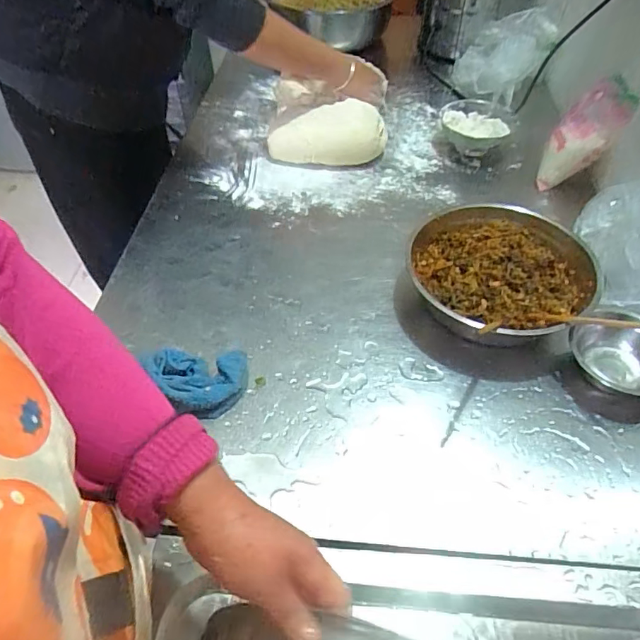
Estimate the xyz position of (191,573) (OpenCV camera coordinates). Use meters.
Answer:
(-0.132, 0.261, 0.508)

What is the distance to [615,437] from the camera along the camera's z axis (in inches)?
22.65

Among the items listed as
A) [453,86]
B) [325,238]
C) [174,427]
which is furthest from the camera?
[453,86]

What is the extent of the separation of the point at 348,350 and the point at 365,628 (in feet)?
1.231

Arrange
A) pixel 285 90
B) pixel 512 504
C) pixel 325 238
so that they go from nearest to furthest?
pixel 512 504 < pixel 325 238 < pixel 285 90

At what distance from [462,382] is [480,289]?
0.125m

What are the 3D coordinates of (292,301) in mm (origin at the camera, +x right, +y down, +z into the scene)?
(-42, -27, 739)

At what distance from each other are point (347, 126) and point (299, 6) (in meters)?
0.557

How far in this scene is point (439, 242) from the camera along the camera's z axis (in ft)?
2.417

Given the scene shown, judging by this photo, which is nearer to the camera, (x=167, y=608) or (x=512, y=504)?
(x=167, y=608)

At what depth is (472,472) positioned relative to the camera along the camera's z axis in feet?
1.837

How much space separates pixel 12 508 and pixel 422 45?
62.05 inches

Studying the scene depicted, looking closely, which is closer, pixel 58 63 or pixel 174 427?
pixel 174 427

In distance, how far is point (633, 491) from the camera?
0.535 m

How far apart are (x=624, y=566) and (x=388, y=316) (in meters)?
0.389

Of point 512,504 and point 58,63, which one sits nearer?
point 512,504

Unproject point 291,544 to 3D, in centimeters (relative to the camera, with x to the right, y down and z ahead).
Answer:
(-2.0, 15.9, 35.0)

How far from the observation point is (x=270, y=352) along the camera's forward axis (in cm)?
67.9

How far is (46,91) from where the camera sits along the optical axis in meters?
0.893

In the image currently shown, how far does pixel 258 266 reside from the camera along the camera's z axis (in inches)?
31.26

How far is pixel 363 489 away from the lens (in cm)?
55.1

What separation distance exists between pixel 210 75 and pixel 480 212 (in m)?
0.842

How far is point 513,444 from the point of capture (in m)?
0.574
